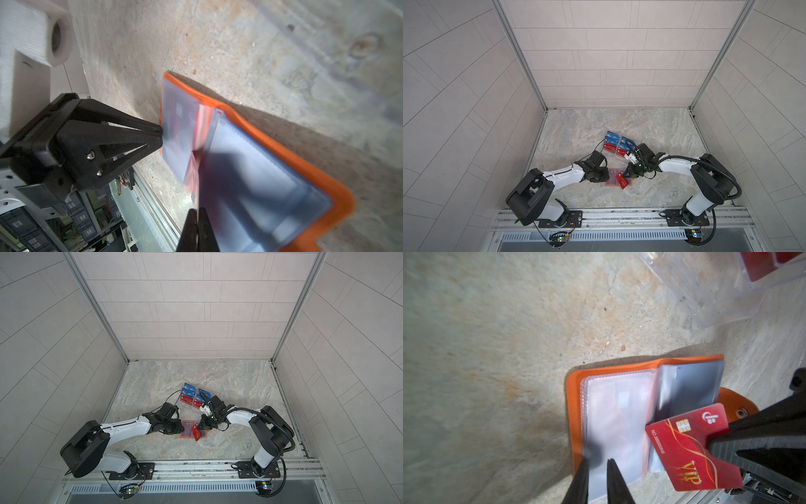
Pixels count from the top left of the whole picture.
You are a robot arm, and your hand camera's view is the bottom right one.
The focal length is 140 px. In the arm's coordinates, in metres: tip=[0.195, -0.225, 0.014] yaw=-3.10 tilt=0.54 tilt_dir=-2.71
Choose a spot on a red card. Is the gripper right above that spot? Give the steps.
Red card: at (693, 448)
Where the gripper would land: (591, 460)
Gap right in the image ≈ 0.077 m
Gap up in the image ≈ 0.000 m
Image right, in the arm's axes = (cos(yaw), sin(yaw)) = (cos(-3.10), sin(-3.10)) = (-0.999, -0.042)
Image up, in the arm's axes = (-sin(yaw), cos(yaw)) = (0.042, -0.999)
Move = gap right * image right + gap up * image up = 0.077 * (-0.999, -0.042) + 0.000 * (0.042, -0.999) = (-0.077, -0.003) m
Target = tip + move = (0.195, -0.225) + (-0.077, -0.003) = (0.118, -0.228) m
Distance to move = sqrt((-0.077)^2 + (-0.003)^2) = 0.077 m
Lined up (within 0.02 m)? 0.077 >= 0.02, so no
